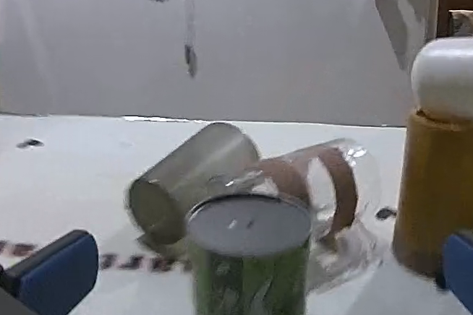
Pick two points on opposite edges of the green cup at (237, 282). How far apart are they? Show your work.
Physical size ≈ 6.2 cm
Opposite edges: (193, 280), (305, 286)
Apparent size = sqrt((305 - 193)^2 + (286 - 280)^2) = 112 px
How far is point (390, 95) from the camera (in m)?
1.273
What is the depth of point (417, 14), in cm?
122.2
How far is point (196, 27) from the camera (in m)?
1.245
